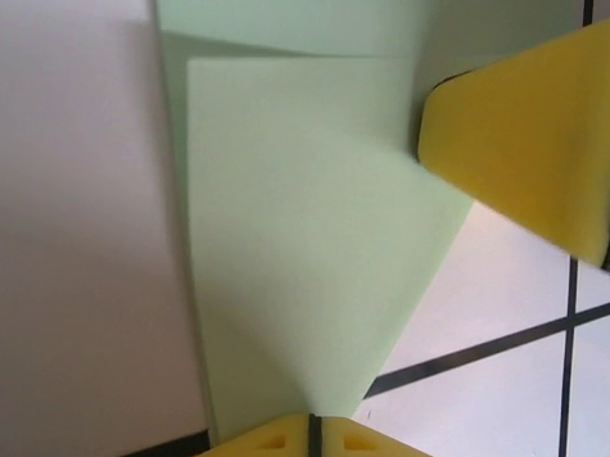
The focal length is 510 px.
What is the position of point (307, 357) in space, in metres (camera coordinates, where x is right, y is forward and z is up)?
(0.000, 0.093, -0.024)

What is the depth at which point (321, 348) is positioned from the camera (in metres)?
0.094

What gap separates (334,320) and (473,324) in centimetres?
3.9

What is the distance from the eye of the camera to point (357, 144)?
9.4 centimetres

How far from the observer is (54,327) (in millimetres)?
70

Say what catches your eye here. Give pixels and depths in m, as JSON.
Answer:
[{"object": "sheet", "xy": [297, 204], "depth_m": 0.089}]

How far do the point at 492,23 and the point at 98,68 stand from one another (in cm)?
8.2

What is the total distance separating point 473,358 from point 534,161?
2.26 inches

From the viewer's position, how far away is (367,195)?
9.6 centimetres

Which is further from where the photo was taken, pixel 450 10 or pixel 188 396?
pixel 450 10

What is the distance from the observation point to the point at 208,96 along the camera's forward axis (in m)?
0.079

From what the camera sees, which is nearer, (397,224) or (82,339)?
(82,339)

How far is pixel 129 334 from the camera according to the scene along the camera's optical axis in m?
0.076

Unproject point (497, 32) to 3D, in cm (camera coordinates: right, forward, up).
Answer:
(4.1, 11.1, 4.2)

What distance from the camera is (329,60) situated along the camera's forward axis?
0.294 ft

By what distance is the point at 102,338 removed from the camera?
0.241ft

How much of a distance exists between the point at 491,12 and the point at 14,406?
0.372 ft

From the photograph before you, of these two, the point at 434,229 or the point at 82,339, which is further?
the point at 434,229
